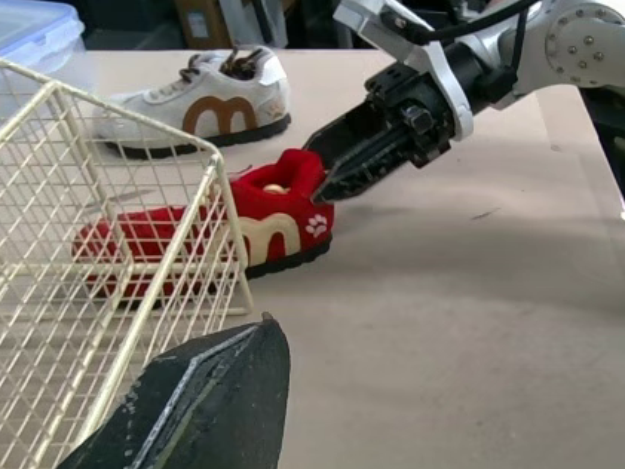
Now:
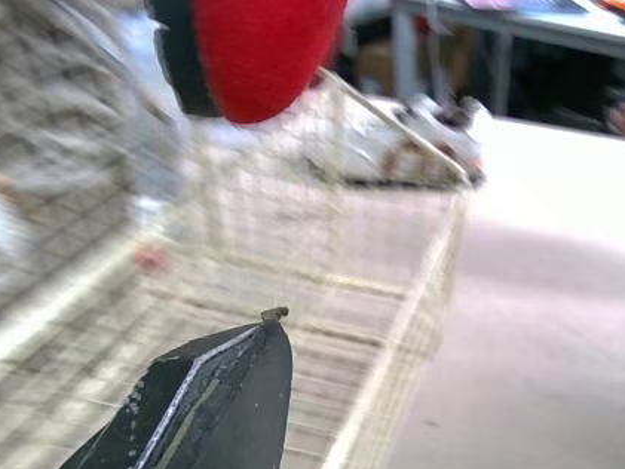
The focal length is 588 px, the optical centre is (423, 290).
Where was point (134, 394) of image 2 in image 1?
on the gripper
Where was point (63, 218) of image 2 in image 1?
out of view
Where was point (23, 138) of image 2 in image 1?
out of view
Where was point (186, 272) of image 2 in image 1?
out of view
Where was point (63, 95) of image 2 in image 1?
out of view
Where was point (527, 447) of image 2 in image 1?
[333, 389]
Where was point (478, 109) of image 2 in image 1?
[267, 55]
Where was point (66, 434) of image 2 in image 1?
out of view
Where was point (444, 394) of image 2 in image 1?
hidden
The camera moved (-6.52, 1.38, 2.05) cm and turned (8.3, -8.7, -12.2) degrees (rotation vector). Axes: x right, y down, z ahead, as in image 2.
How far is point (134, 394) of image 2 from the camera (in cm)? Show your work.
In image 1: it moves with the camera, so can't triangulate
Depth ≈ 6.7 cm
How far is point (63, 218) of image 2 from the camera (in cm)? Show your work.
In image 1: out of view, so can't triangulate
Depth ≈ 20.9 cm
